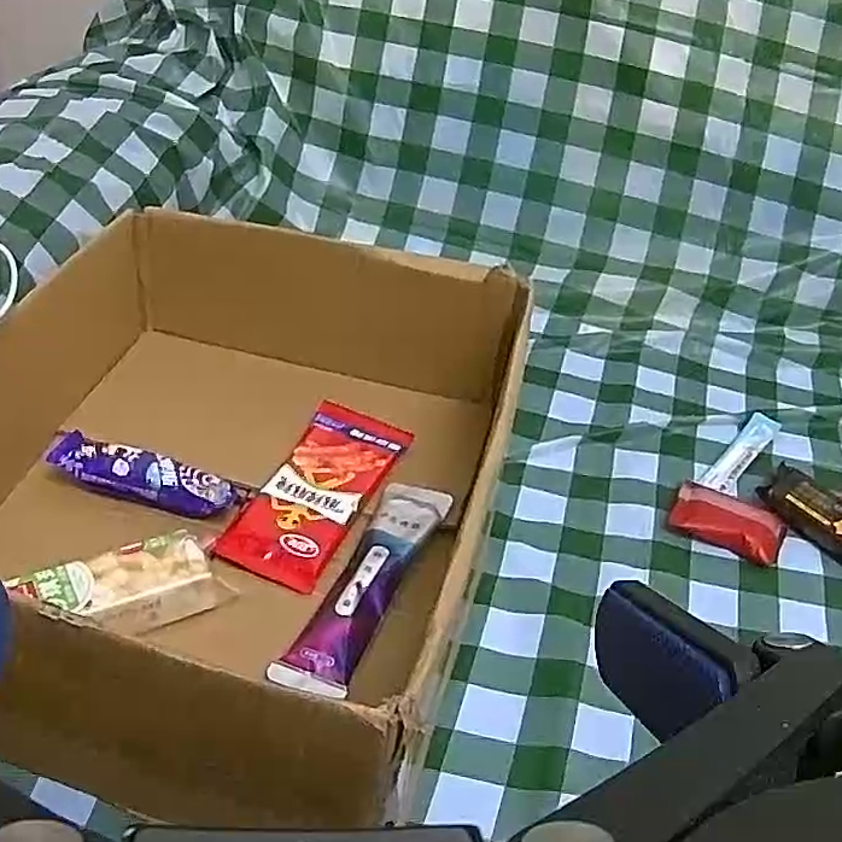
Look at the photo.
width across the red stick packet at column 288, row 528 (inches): 2.2
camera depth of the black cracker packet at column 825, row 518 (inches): 20.8
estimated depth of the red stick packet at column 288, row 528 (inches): 19.8
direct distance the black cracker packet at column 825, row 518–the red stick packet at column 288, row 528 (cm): 35.9
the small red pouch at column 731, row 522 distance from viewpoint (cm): 53.6
